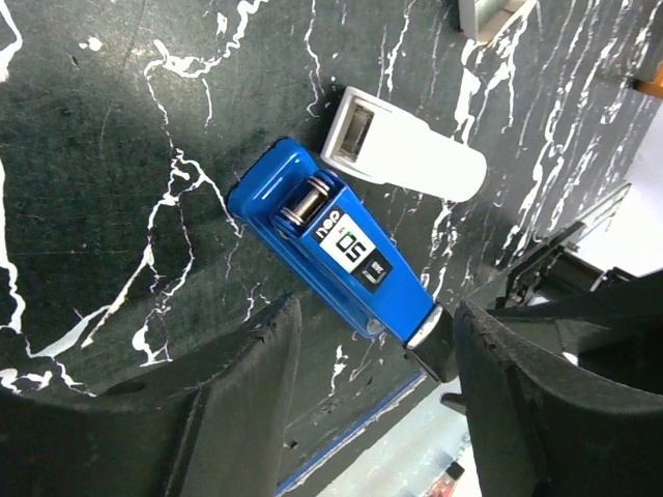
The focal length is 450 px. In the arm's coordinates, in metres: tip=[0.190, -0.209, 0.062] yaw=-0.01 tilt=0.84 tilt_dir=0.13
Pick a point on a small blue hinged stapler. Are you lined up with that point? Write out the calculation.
Small blue hinged stapler: at (294, 202)
Where the gripper would land if it went straight down: (342, 282)
Offset right in the image ≈ -0.002 m
Offset up in the image ≈ 0.027 m
Image right, in the arm's axes = (cos(yaw), sin(yaw)) = (cos(-0.01), sin(-0.01)) = (1.000, -0.010)
Image up, in the arm's axes = (-sin(yaw), cos(yaw)) = (0.010, 1.000)
Move = offset right × image right + offset up × image up = -0.002 × (1.000, -0.010) + 0.027 × (0.010, 1.000) = (-0.002, 0.027) m
Goal = tip + move = (0.190, -0.209) + (-0.002, 0.027) = (0.188, -0.182) m
Length of the move = √((-0.002)² + 0.027²) = 0.027 m
Lined up (within 0.02 m)? 0.027 ≥ 0.02, so no
